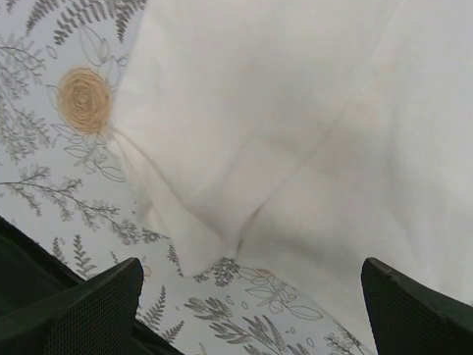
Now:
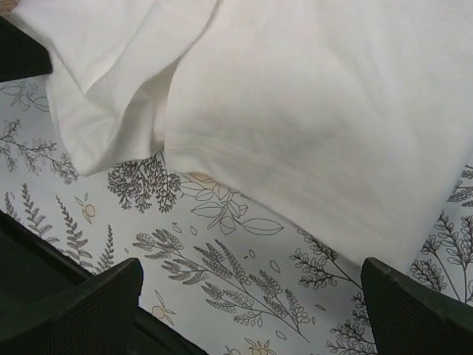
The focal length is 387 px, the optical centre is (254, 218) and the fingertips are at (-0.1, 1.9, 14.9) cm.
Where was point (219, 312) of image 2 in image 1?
out of view
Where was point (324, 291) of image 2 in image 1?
out of view
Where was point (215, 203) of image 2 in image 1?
[268, 288]
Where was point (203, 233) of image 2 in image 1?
[253, 309]
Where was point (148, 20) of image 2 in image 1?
[243, 154]
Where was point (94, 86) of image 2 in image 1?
[192, 199]
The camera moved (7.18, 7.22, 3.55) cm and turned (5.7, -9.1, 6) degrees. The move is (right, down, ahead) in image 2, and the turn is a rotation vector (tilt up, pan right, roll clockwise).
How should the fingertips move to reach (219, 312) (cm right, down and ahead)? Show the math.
Same point in image 1: out of view, so can't triangulate
Depth by eye ≈ 20.8 cm
Right of the camera = (x − centre x) × depth / focal length = (219 − 254) × 20.8 / 387 = -1.9 cm
Down from the camera = (y − centre y) × depth / focal length = (312 − 218) × 20.8 / 387 = 5.1 cm
Offset = (right, down, depth) − fingertips = (-1.9, 5.1, 20.8) − (-0.1, 1.9, 14.9) = (-1.8, 3.2, 5.9) cm
Between the fingers? no
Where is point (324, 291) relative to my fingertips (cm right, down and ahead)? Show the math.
Same point in image 1: out of view, so can't triangulate
Depth by eye ≈ 18.3 cm
Right of the camera = (x − centre x) × depth / focal length = (324 − 254) × 18.3 / 387 = 3.3 cm
Down from the camera = (y − centre y) × depth / focal length = (291 − 218) × 18.3 / 387 = 3.5 cm
Offset = (right, down, depth) − fingertips = (3.3, 3.5, 18.3) − (-0.1, 1.9, 14.9) = (3.4, 1.6, 3.4) cm
Between the fingers? no
